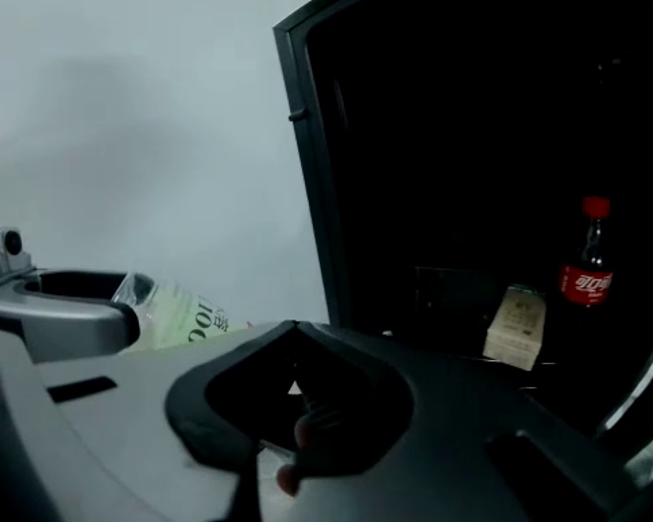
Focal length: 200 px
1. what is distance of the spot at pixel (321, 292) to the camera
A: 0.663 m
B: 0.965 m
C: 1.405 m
A
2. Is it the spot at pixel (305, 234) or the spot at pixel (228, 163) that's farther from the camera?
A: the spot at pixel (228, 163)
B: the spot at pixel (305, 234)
B
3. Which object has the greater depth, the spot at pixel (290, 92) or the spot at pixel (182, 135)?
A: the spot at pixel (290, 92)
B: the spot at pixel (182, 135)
B
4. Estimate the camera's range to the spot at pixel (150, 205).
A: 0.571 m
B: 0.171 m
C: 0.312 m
C
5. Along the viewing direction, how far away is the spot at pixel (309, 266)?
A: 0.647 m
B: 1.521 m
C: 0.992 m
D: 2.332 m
A
